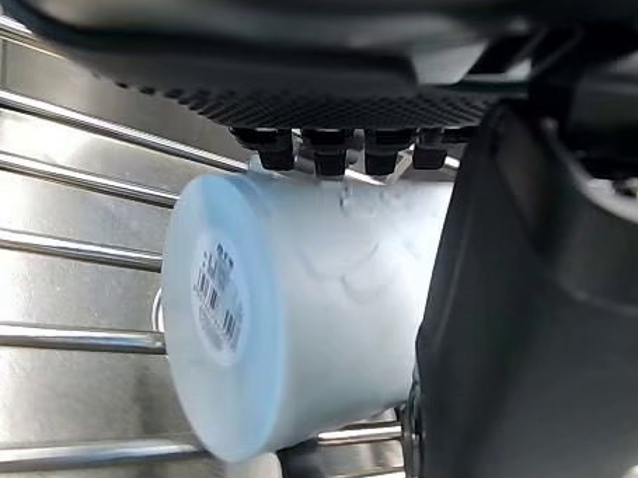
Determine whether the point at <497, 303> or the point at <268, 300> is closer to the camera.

the point at <497, 303>

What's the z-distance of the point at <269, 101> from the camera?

6.5 cm

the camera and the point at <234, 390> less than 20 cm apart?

yes

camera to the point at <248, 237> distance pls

9.5 cm

